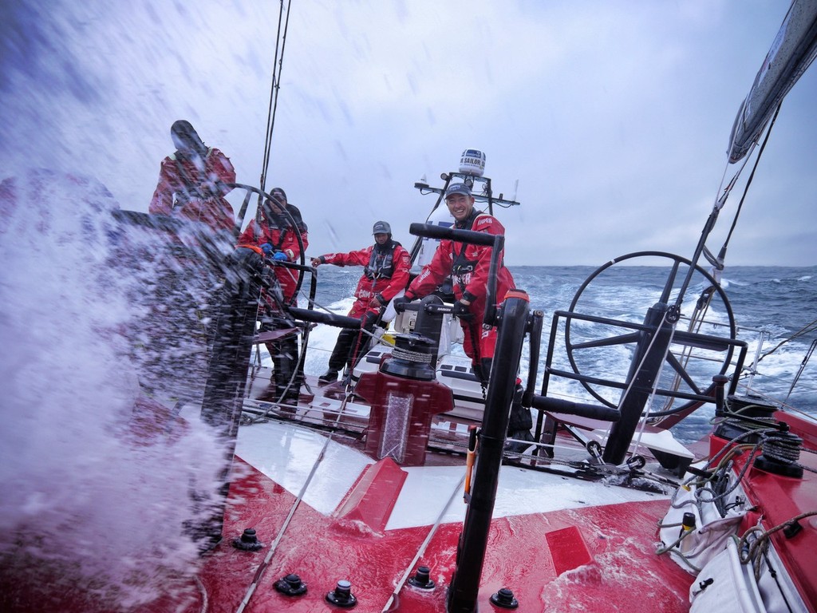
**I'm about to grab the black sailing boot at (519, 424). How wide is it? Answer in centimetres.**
Roughly 12.9 centimetres.

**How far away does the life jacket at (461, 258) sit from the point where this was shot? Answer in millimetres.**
4170 millimetres.

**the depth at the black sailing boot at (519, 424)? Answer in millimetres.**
3436 millimetres or so.

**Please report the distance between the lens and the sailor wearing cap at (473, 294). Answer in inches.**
It's roughly 142.8 inches from the lens.

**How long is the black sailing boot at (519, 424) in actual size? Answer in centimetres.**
Looks like 36.3 centimetres.

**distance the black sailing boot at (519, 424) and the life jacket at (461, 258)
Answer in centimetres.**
121.5 centimetres or so.

